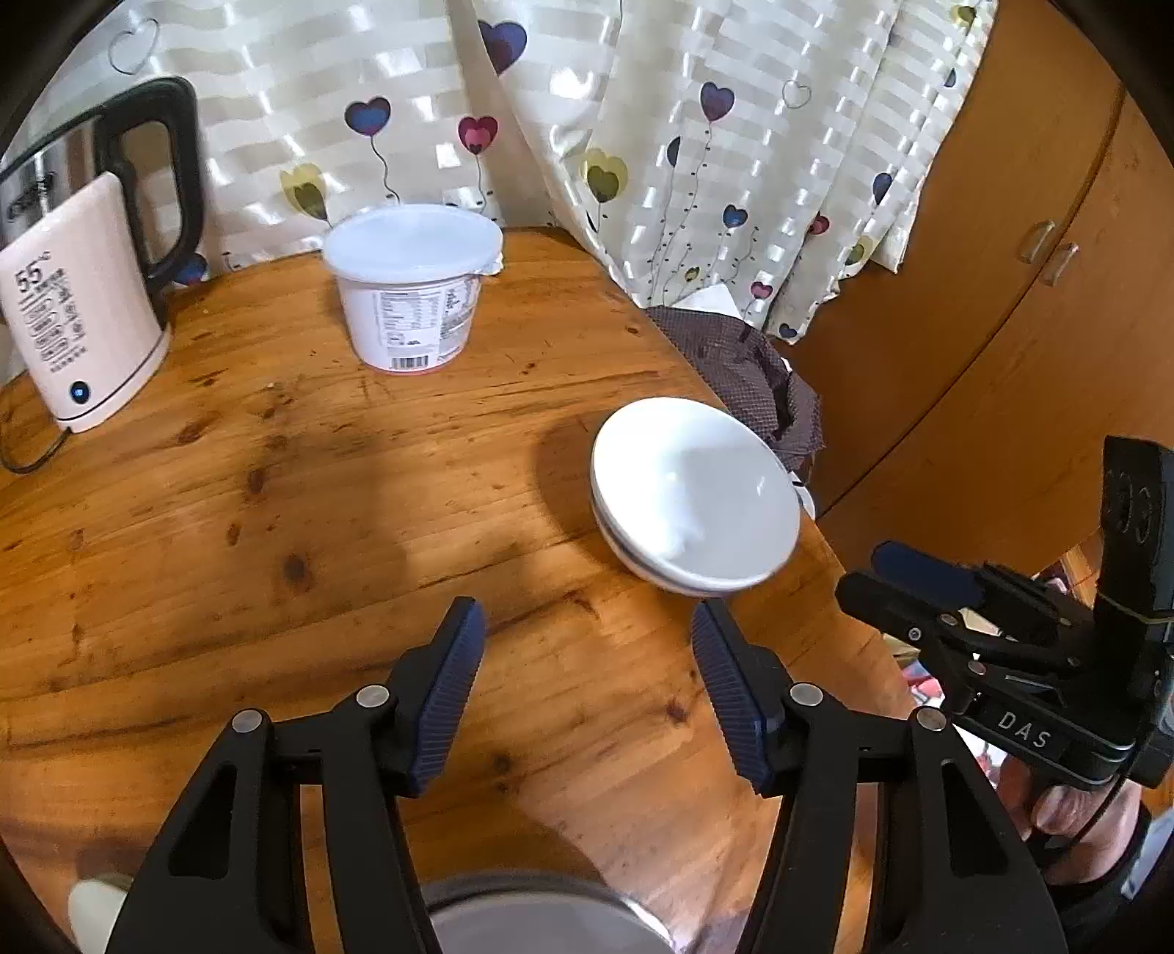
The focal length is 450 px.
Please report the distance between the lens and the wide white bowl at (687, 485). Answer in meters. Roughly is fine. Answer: 0.25
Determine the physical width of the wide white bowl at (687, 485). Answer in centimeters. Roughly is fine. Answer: 11
